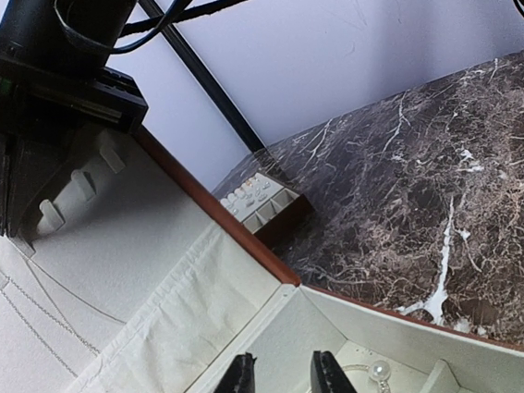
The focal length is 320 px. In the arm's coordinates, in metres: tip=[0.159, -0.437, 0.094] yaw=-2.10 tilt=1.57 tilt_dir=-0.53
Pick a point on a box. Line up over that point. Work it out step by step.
Box: pixel (213, 298)
Where the gripper would land: below the picture
Offset right in the picture ≈ -0.050 m
Offset up in the picture ≈ 0.069 m
Picture right, in the arm's axes = (cos(yaw), sin(yaw)) = (cos(-2.10), sin(-2.10)) = (-0.505, -0.863)
Picture up, in the arm's axes = (-sin(yaw), cos(yaw)) = (0.863, -0.505)
Move = offset right * picture right + offset up * picture up = -0.050 * (-0.505, -0.863) + 0.069 * (0.863, -0.505) = (0.085, 0.008) m
Target = tip + move = (0.159, -0.437) + (0.085, 0.008) = (0.244, -0.429) m
Length of the move = sqrt(0.085^2 + 0.008^2) = 0.085 m
Already lined up (within 0.02 m)? 0.085 >= 0.02, so no
